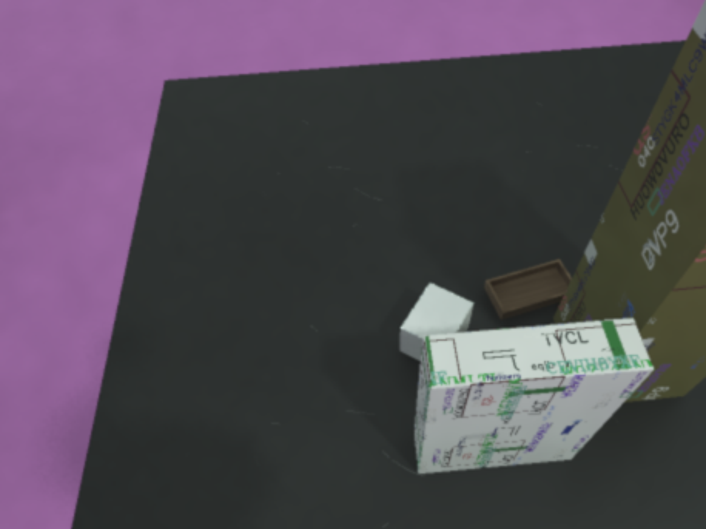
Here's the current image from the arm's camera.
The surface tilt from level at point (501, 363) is 0°.
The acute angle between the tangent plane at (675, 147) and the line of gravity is 0°.
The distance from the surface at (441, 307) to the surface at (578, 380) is 5.7 inches.
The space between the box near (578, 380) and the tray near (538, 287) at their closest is 3.2 inches.
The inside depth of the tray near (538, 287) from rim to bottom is 0.3 inches.
